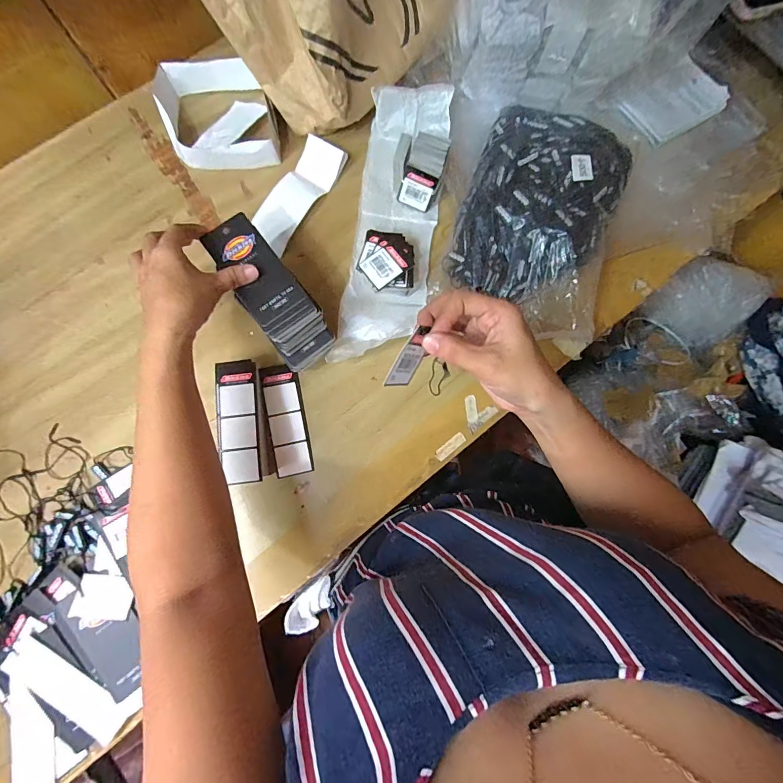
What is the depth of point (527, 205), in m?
0.405
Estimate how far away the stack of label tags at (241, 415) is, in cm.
40.7
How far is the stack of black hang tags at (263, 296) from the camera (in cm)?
37.7
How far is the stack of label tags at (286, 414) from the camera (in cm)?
42.4
